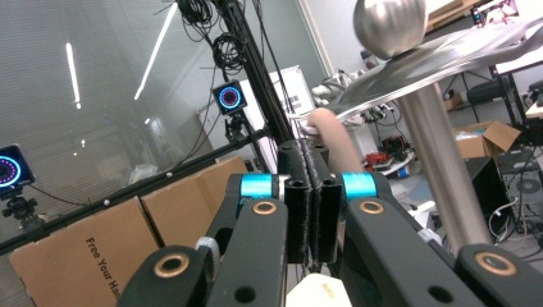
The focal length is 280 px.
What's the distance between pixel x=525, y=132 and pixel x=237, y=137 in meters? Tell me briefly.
Just about 2.41 m.

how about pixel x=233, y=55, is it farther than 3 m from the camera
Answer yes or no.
No.

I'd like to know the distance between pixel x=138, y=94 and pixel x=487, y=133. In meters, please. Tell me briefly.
Looks like 2.98 m.

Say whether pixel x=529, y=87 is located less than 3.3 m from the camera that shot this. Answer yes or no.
Yes.

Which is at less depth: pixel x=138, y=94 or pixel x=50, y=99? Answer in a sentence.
The closer one is pixel x=50, y=99.

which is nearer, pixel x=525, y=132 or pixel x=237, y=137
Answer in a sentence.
Pretty sure it's pixel x=237, y=137.

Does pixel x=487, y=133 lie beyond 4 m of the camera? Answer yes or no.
No.

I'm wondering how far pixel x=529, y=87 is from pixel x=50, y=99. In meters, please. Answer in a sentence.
I'd say 3.91 m.

